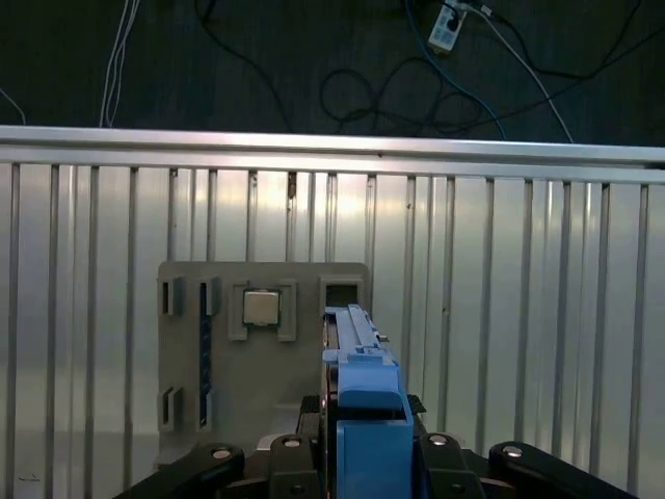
- Camera-to-pixel x=185, y=103 range? Answer in m. Use a full sentence.
- From the viewpoint of this photo, pixel x=185, y=103 is 1.25 meters away.
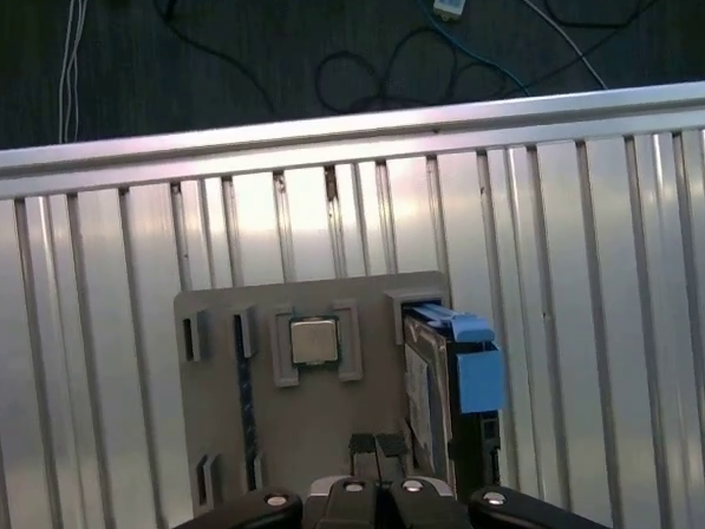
- Camera-to-pixel x=314, y=521 range? Answer in m. Use a full sentence.
- From the viewpoint of this photo, pixel x=314, y=521 is 0.11 meters away.
